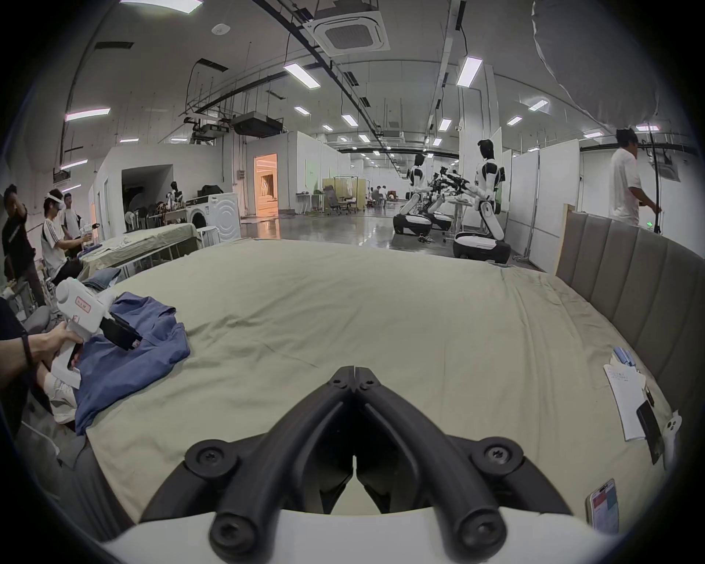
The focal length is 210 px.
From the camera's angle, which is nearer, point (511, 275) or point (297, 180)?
point (511, 275)

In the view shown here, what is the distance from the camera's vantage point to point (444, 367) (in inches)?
12.04

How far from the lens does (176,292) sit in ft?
1.702

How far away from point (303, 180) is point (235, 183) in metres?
2.646

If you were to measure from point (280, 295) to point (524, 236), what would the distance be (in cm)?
371.1

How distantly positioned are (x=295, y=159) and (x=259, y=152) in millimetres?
1683

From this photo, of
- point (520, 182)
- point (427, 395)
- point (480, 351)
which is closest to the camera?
point (427, 395)

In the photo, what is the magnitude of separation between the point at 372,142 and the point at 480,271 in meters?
8.514

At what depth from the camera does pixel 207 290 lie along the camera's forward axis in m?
0.541

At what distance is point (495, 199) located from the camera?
203.1 cm

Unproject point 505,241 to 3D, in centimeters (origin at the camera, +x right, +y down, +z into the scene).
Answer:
(300.5, -80.0, 335.0)

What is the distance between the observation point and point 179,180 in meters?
4.750

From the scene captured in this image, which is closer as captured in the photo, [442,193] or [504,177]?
[504,177]

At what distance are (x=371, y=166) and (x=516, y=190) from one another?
18.662 ft

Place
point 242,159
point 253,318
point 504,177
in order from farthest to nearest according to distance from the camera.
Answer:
point 242,159
point 504,177
point 253,318

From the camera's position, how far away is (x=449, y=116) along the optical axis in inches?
198.66

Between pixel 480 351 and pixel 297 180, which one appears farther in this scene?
pixel 297 180

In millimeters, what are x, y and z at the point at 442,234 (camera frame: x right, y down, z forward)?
(1907, -1001, 4091)

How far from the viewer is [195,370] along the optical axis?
0.264 m

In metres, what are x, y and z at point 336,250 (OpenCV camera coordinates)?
(-0.073, -0.145, 0.951)

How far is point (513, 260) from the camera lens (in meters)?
2.609

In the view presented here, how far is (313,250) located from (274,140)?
25.761 ft

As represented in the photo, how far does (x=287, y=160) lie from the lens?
649.6 cm
